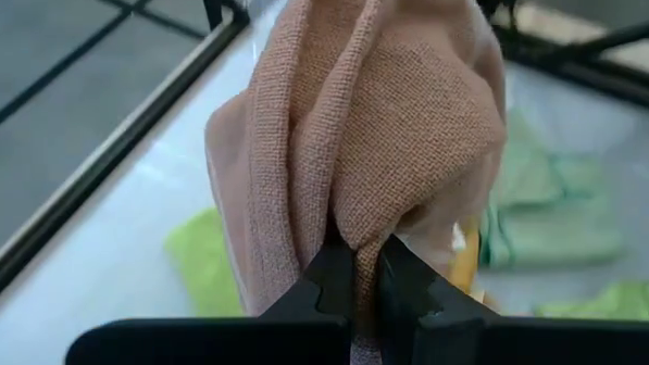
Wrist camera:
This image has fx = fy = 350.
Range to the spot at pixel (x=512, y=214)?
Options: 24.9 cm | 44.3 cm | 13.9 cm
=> 44.3 cm
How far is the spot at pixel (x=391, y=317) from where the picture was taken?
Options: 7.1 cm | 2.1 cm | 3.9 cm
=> 7.1 cm
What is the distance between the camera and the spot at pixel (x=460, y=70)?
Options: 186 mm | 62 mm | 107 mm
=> 107 mm
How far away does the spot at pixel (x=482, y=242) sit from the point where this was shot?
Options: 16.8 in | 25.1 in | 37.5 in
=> 16.8 in
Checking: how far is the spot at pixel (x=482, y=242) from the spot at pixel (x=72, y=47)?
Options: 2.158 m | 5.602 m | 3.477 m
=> 2.158 m
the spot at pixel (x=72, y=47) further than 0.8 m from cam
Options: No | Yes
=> Yes
